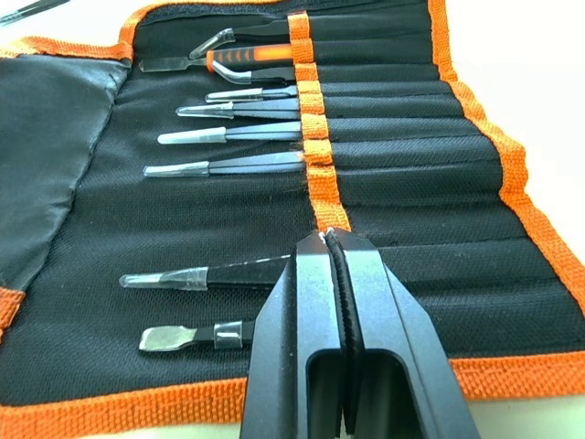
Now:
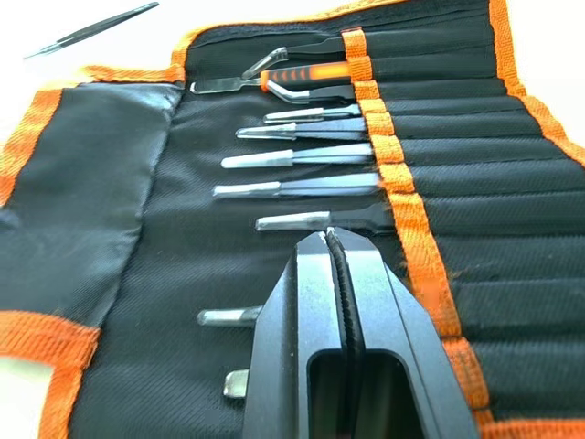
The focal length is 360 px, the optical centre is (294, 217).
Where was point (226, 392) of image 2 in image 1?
[141, 346]
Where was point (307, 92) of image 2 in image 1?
[249, 73]
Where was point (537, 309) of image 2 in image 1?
[428, 272]
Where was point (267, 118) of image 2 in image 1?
[208, 97]
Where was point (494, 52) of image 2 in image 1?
[431, 39]
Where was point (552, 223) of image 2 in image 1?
[456, 197]
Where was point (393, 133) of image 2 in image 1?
[323, 112]
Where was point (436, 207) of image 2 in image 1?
[350, 179]
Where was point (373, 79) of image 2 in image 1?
[314, 61]
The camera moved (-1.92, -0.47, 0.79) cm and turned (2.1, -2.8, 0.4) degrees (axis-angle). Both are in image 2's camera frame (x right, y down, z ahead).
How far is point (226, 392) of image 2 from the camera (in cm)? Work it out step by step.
Same point in image 1: (141, 346)
Lens distortion: small
Without the rotation = (141, 346) rotated by (-2.1, 2.8, -0.4) degrees = (160, 359)
Shift in x = 160 - 226 = -66 px
Pixels from centre = 160 - 294 = -134 px
Depth = (focal length * move right - pixels from centre * move ahead) / shift = (360 * (-1.92) - (-134) * 0.79) / (-66) = (-691.2 - (-105.86)) / (-66) = -585.34 / (-66) = 8.9 cm
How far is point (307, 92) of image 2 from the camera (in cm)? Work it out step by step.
Same point in image 1: (249, 73)
Lens distortion: small
Without the rotation = (249, 73) rotated by (-2.1, 2.8, -0.4) degrees = (266, 89)
Shift in x = 266 - 307 = -41 px
Pixels from centre = 266 - 294 = -28 px
Depth = (focal length * move right - pixels from centre * move ahead) / shift = (360 * (-1.92) - (-28) * 0.79) / (-41) = (-691.2 - (-22.12)) / (-41) = -669.08 / (-41) = 16.3 cm
